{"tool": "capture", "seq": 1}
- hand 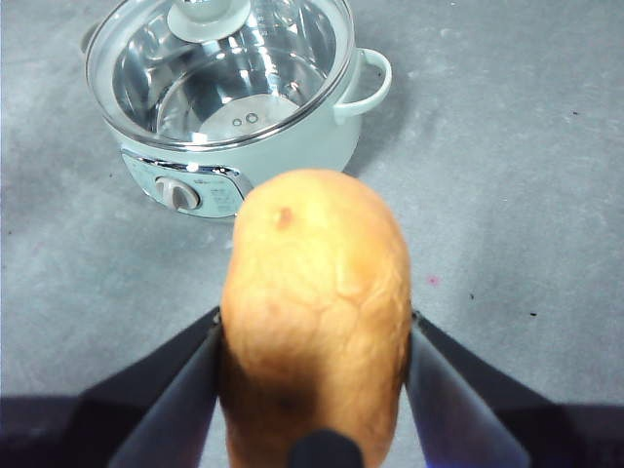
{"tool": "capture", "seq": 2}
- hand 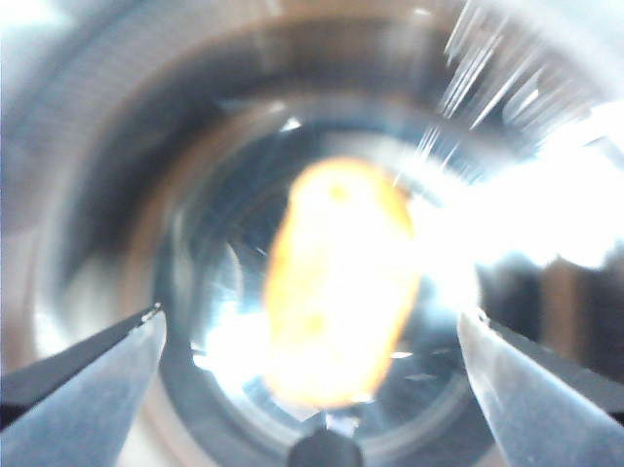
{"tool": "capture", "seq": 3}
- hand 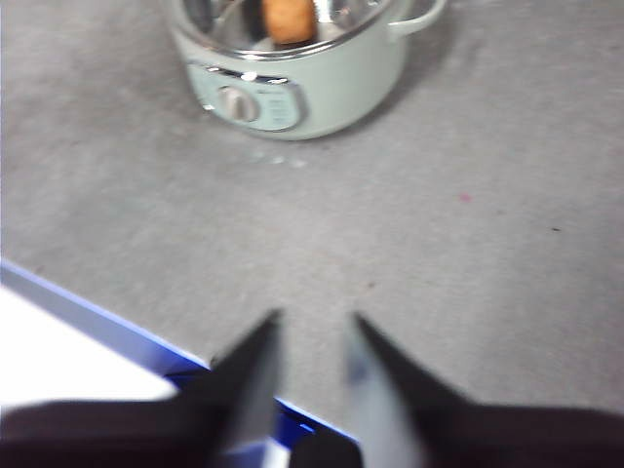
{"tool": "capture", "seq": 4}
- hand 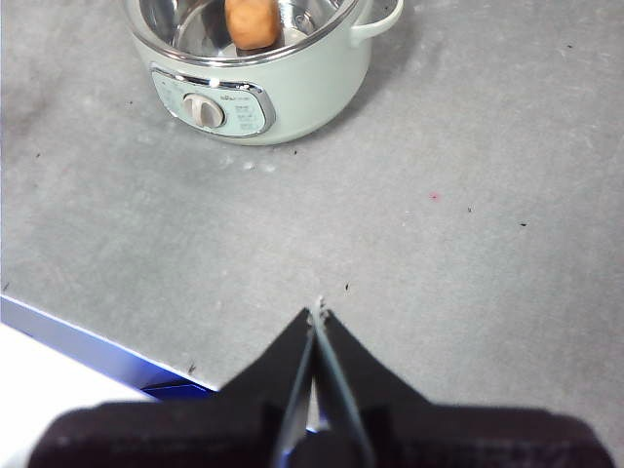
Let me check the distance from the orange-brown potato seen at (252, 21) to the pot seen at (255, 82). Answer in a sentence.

The real-world distance between the orange-brown potato seen at (252, 21) and the pot seen at (255, 82) is approximately 9.6 centimetres.

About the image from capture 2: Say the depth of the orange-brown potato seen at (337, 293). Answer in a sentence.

The distance between the lens and the orange-brown potato seen at (337, 293) is 15.6 centimetres.

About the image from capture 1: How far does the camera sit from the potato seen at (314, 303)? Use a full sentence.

The distance from the camera to the potato seen at (314, 303) comes out to 9.6 centimetres.

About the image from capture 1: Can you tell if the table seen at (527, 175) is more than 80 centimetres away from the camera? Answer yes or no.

no

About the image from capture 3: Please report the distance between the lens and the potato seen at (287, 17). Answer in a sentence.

From the lens, the potato seen at (287, 17) is about 43.9 centimetres away.

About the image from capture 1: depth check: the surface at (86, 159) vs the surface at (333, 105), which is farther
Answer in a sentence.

Of the surface at (86, 159) and the surface at (333, 105), the one with the larger depth is the surface at (86, 159).

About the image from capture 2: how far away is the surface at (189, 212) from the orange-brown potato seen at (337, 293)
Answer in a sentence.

Taking depth into account, the orange-brown potato seen at (337, 293) and the surface at (189, 212) are 8.9 centimetres apart.

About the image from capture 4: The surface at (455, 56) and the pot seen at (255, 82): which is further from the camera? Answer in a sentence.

Between the pot seen at (255, 82) and the surface at (455, 56), the one that lies farther from the camera is the surface at (455, 56).

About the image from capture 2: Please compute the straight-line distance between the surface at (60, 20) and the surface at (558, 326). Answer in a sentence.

Going straight from the surface at (60, 20) to the surface at (558, 326) covers 23.0 centimetres.

